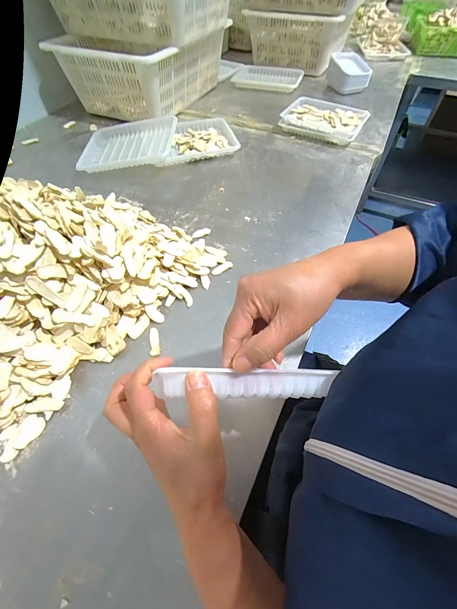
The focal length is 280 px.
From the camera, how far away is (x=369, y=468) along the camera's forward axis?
7.16 inches

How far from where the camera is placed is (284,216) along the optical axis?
65.3cm

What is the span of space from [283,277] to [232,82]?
4.377 feet

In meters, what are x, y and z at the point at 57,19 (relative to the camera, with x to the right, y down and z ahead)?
(-0.571, -0.950, 0.935)

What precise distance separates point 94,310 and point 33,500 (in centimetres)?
25.9

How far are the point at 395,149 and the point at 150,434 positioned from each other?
2.88m

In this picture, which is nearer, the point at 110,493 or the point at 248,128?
the point at 110,493

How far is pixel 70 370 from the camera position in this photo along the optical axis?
0.44m

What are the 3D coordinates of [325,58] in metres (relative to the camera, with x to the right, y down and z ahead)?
(0.417, -1.056, 1.205)

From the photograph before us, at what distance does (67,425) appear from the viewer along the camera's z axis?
15.70 inches

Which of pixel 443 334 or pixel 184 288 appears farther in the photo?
pixel 184 288

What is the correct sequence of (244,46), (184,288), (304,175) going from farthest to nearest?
(244,46), (304,175), (184,288)

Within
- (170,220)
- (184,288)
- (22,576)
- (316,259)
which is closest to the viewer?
(316,259)

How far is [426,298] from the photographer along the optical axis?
235 mm

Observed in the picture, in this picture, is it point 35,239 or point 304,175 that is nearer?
point 35,239

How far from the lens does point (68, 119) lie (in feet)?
3.24

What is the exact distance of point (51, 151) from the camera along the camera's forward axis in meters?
0.89

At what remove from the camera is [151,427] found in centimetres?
24.0

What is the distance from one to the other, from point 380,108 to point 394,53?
25.19 inches

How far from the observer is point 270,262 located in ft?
1.87

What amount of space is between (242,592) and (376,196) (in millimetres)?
1994

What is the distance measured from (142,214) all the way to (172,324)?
0.32 meters

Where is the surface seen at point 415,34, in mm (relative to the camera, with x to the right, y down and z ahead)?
(966, -1400, 1454)
